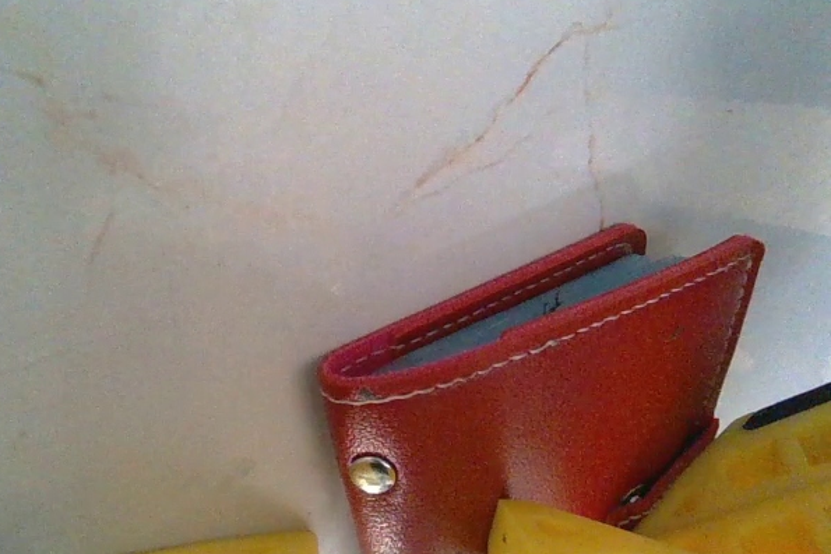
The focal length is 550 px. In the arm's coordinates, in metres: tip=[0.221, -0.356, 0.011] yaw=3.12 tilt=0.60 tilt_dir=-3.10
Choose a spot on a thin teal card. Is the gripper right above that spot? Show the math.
Thin teal card: pixel (488, 331)
Spot straight below the gripper: (394, 525)
Gap right in the picture ≈ 0.009 m
Gap up in the picture ≈ 0.038 m
Picture right, in the arm's axes = (cos(yaw), sin(yaw)) = (cos(3.12), sin(3.12)) = (-1.000, 0.022)
Picture up, in the arm's axes = (-sin(yaw), cos(yaw)) = (-0.022, -1.000)
Move = gap right × picture right + gap up × picture up = 0.009 × (-1.000, 0.022) + 0.038 × (-0.022, -1.000) = (-0.010, -0.038) m
New position = tip + move = (0.221, -0.356) + (-0.010, -0.038) = (0.211, -0.394) m
Distance to move = √((-0.010)² + (-0.038)²) = 0.039 m
Lined up (within 0.02 m)? 0.039 ≥ 0.02, so no
